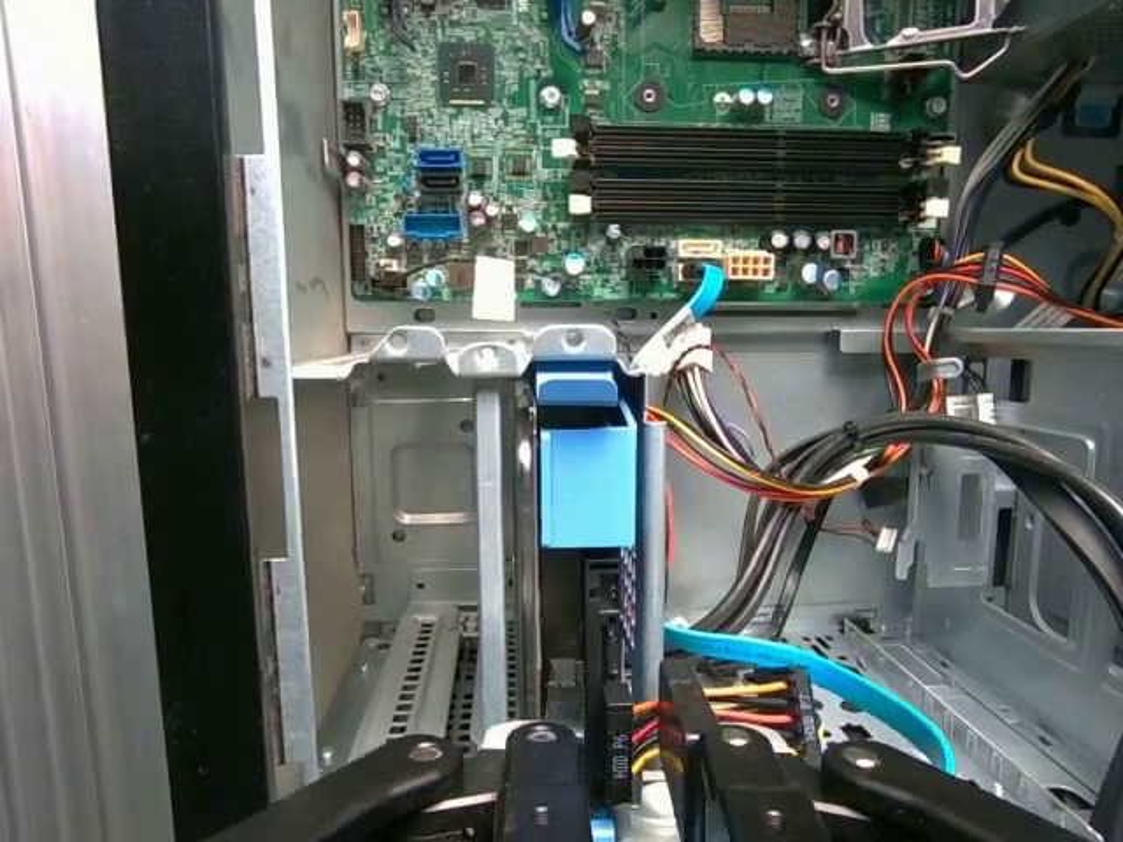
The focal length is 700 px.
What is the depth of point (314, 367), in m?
0.144
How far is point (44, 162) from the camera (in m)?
0.281
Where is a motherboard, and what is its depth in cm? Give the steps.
Pixel: (602, 148)
Edges: (341, 151), (948, 151)
Size in the image = 948 - 341 = 607 px
Actual size: about 23.6 cm
Depth = focal length * actual size / size in the image = 700 * 23.6 / 607 = 27.2 cm
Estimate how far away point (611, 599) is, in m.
0.159
